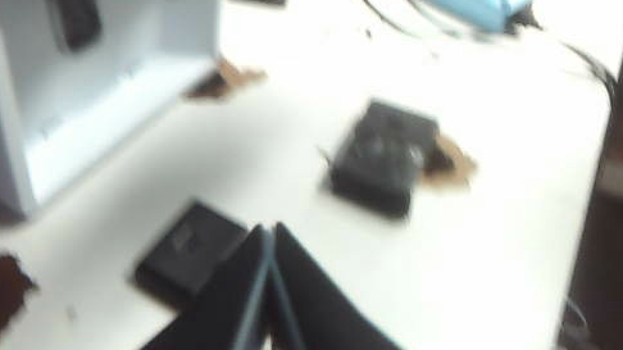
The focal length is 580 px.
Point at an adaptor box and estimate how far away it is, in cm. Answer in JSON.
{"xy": [190, 254], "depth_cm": 39.9}
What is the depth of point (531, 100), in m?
0.61
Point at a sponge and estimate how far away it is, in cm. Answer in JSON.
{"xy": [386, 155], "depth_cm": 49.0}
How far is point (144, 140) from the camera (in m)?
0.51
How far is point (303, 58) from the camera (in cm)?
62.7
